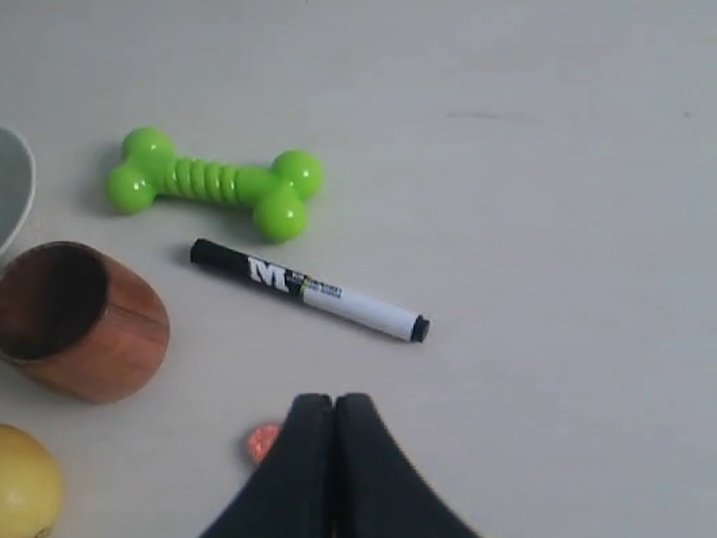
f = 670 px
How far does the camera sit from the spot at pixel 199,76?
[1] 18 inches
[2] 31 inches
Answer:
1
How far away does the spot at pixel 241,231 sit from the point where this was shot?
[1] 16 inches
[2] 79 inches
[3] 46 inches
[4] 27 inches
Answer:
1
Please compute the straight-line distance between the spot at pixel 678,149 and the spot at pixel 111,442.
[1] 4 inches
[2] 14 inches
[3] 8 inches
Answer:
2
